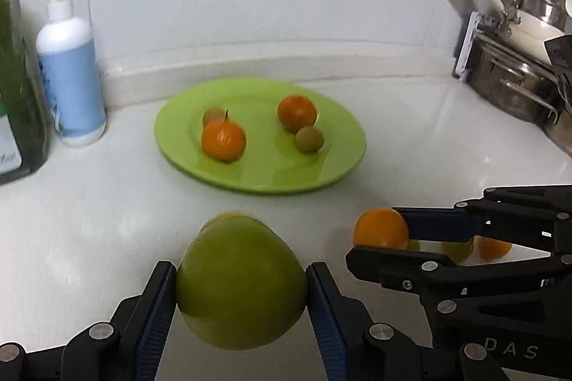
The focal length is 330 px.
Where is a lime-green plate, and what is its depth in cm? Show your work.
Location: (272, 166)
Opposite edges: (155, 119), (364, 152)
Size in the image = sqrt((364 - 155)^2 + (152 - 119)^2) = 212 px
Actual size ≈ 21.5 cm
Distance from the camera = focal length * actual size / size in the image = 330 * 21.5 / 212 = 33.5 cm
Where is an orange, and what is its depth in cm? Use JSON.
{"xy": [379, 226], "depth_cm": 15.7}
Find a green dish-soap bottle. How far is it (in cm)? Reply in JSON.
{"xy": [7, 122], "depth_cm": 23.9}
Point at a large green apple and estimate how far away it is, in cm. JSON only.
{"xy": [239, 279], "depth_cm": 9.8}
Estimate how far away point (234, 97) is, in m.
0.40
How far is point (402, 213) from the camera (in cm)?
16.9
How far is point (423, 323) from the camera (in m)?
0.19
